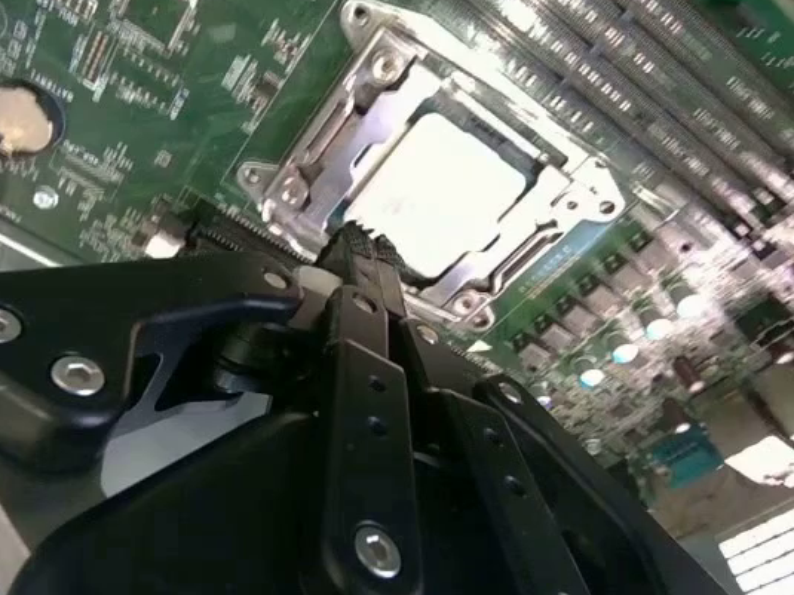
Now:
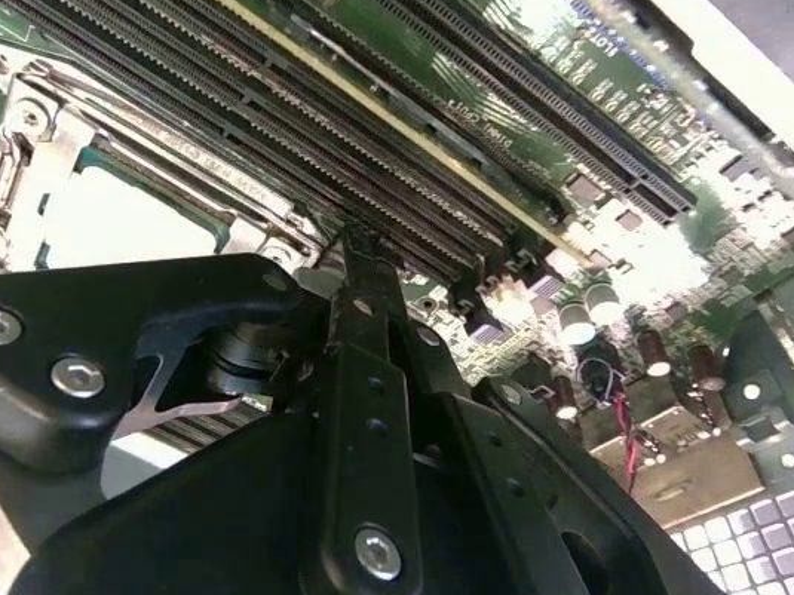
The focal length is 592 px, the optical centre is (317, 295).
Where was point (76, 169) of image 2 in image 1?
[410, 119]
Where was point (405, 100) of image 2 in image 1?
[731, 46]
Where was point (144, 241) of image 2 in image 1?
[455, 188]
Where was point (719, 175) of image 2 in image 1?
out of view
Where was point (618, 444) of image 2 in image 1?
out of view
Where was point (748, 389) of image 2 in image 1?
out of view
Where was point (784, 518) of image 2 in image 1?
out of view
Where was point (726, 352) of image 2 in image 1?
out of view
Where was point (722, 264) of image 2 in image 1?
out of view
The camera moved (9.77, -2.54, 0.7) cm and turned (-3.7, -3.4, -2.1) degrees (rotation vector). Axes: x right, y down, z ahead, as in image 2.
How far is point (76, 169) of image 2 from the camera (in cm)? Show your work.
Same point in image 1: (410, 119)
Lens distortion: small
Without the rotation = (410, 119) rotated by (3.7, 3.4, 2.1) degrees = (456, 79)
Disparity in x = 456 - 76 = 380 px
Pixels from centre = 456 - 317 = 139 px
Depth = (focal length * move right - pixels from centre * move ahead) / disparity = (592 * 9.77 - 139 * 0.7) / 380 = (5783.84 - 97.3) / 380 = 5686.54 / 380 = 15.0 cm
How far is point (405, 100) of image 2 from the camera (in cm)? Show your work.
Same point in image 1: (731, 46)
Lens distortion: small
Without the rotation = (731, 46) rotated by (3.7, 3.4, 2.1) degrees = (810, 4)
Disparity in x = 810 - 405 = 405 px
Pixels from centre = 810 - 317 = 493 px
Depth = (focal length * move right - pixels from centre * move ahead) / disparity = (592 * 9.77 - 493 * 0.7) / 405 = (5783.84 - 345.1) / 405 = 5438.74 / 405 = 13.4 cm
